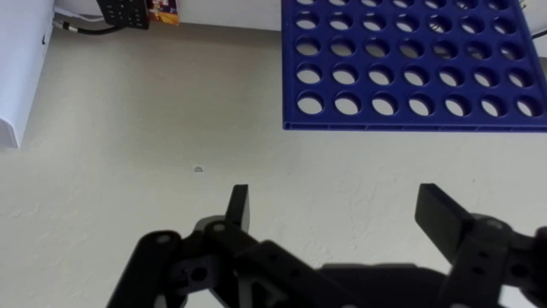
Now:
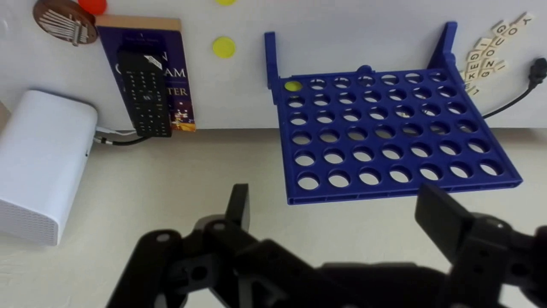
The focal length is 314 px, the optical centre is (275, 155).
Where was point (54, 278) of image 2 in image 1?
[19, 181]
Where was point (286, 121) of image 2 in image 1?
[291, 22]
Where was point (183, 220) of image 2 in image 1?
[164, 130]
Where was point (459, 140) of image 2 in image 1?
[498, 68]
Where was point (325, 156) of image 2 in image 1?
[334, 74]
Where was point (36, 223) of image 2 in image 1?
out of view
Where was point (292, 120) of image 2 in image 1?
[298, 22]
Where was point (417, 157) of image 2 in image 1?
[444, 85]
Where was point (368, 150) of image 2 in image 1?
[387, 70]
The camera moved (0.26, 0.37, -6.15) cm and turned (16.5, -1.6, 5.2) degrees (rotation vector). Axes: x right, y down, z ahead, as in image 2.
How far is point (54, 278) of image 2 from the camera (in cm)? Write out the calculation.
Same point in image 1: (19, 181)
Lens distortion: small
Without the rotation = (19, 181) rotated by (-16.5, 1.6, -5.2) degrees = (22, 300)
Disparity in x = 22 - 54 = -32 px
Pixels from centre = 22 - 275 = -253 px
Depth = (focal length · move right - pixels from centre · move ahead) / disparity = (314 · 0.26 - (-253) · (-6.15)) / (-32) = (81.64 - 1555.95) / (-32) = -1474.31 / (-32) = 46.1 cm
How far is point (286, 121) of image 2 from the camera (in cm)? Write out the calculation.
Same point in image 1: (291, 22)
Lens distortion: small
Without the rotation = (291, 22) rotated by (-16.5, 1.6, -5.2) degrees = (291, 118)
Disparity in x = 291 - 286 = 5 px, too small to triangulate
Depth by eye ≈ 40.6 cm
